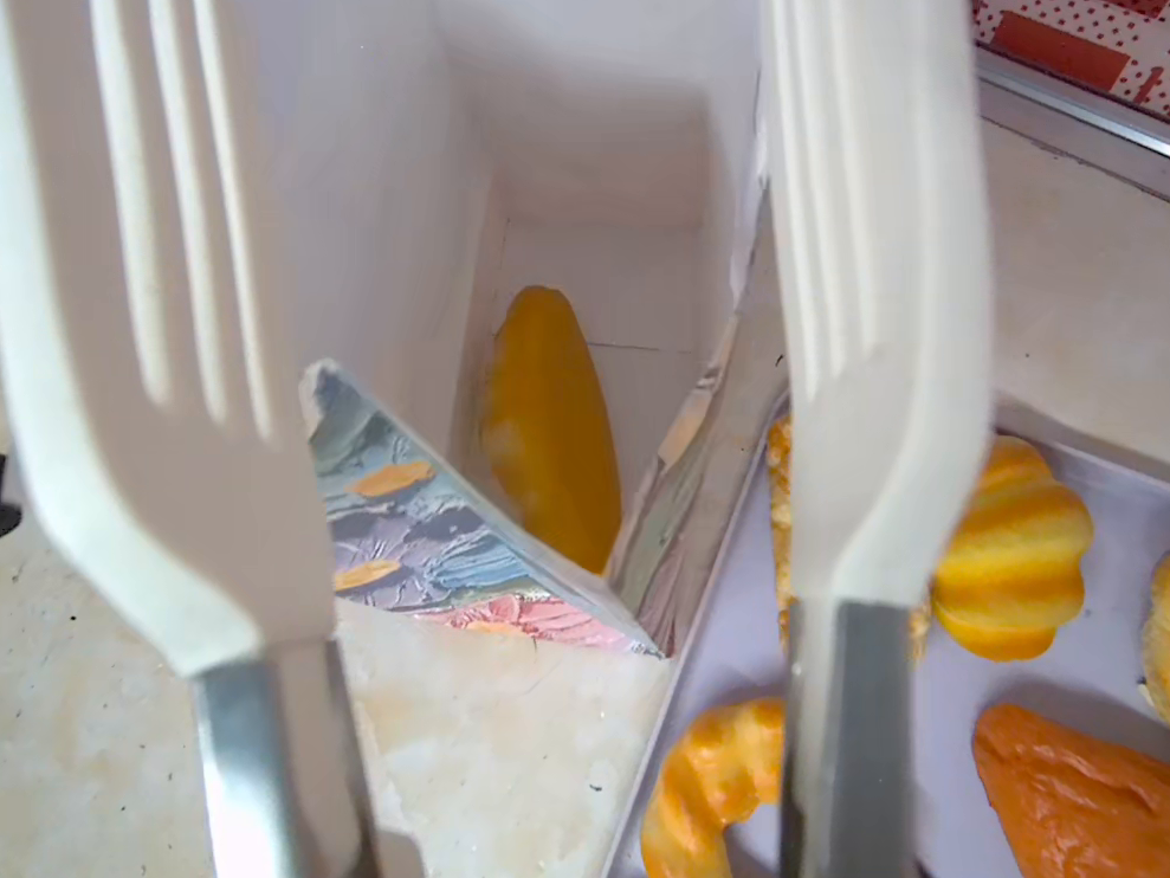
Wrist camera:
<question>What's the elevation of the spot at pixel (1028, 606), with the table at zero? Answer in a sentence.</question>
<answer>Its height is 3.8 cm.</answer>
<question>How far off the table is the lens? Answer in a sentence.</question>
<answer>It's 38.0 cm up.</answer>
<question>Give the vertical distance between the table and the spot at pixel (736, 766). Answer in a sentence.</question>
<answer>Its height is 2.9 cm.</answer>
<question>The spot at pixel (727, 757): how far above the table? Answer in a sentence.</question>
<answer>It's 2.9 cm up.</answer>
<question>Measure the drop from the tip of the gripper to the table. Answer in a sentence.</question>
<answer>The drop is 27.6 cm.</answer>
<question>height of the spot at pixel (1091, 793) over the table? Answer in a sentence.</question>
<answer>It's 3.7 cm up.</answer>
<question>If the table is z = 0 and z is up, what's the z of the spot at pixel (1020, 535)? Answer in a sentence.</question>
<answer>It's 5.0 cm up.</answer>
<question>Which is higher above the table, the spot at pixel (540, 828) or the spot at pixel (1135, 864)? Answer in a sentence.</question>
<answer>The spot at pixel (1135, 864) is higher.</answer>
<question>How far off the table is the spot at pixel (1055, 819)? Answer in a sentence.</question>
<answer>It's 3.6 cm up.</answer>
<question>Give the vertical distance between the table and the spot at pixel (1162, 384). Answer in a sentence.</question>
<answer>It's 0.0 cm up.</answer>
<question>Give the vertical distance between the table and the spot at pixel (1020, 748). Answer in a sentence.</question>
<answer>Its height is 2.7 cm.</answer>
